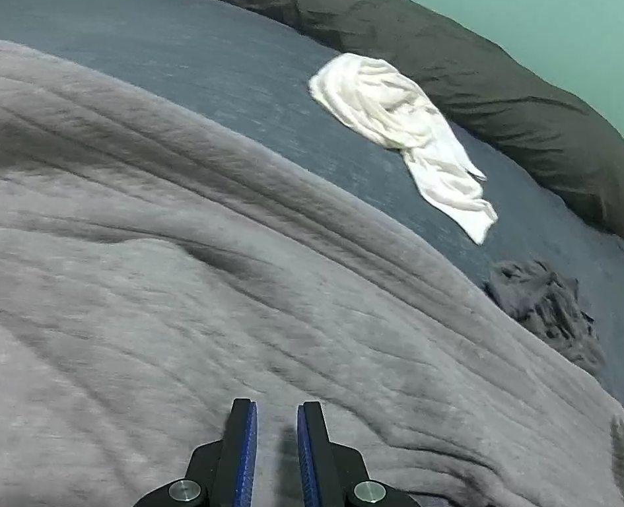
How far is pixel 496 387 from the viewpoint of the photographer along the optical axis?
10.02 inches

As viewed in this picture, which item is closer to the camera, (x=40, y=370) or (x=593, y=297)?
(x=40, y=370)

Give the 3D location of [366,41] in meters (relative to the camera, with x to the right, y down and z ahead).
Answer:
(0.116, -0.426, 0.735)

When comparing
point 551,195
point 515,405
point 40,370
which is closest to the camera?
point 40,370

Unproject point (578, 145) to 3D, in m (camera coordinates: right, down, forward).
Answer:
(0.668, -0.289, 0.843)

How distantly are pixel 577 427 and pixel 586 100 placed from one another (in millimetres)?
1140

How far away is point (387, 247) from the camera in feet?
0.859

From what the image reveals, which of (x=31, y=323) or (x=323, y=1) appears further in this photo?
(x=323, y=1)

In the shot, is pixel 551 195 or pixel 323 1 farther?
pixel 551 195

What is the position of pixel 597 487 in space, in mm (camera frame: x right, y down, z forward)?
(257, 189, 246)

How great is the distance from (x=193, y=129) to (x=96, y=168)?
0.059 metres

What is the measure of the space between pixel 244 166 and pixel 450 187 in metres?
0.333

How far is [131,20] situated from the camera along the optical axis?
0.455 metres

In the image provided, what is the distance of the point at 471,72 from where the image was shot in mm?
793

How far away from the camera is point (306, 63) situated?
60.0 cm

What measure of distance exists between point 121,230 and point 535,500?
0.272 m

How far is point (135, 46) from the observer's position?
39.3 centimetres

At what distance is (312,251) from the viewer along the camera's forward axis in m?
0.252

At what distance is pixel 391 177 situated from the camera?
43.8cm

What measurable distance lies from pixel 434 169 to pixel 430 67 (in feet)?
1.334

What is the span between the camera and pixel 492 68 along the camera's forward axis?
818mm

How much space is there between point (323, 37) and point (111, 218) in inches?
27.58

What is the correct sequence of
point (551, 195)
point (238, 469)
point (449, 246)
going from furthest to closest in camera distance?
point (551, 195), point (449, 246), point (238, 469)
